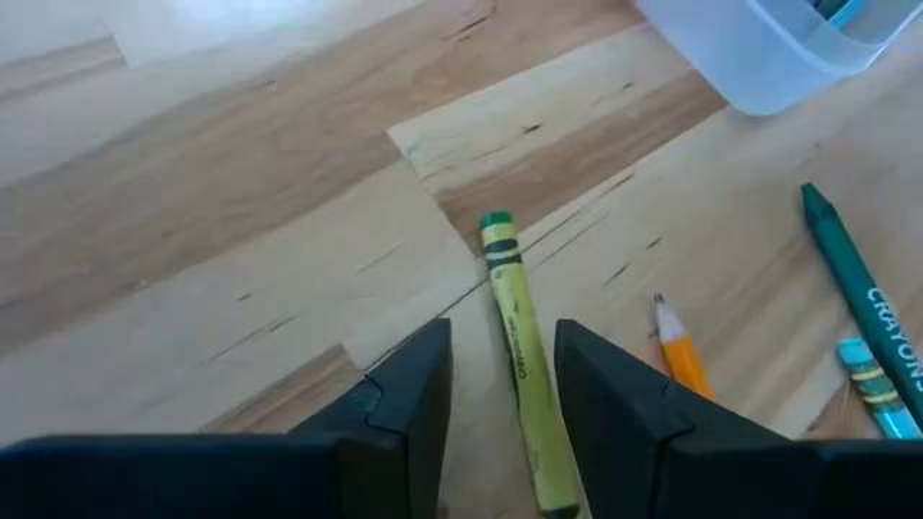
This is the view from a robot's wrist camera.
Input: What is the distance that the fingertips are from the green crayon at column 851, row 274?
Output: roughly 0.101m
Input: Check whether the orange pencil at column 678, row 355 sits less than 0.07m away from the jaw tips. True or false?
Output: true
Input: Determine how far the end effector tips are from the yellow-green crayon at column 519, row 362.
Output: roughly 0.010m
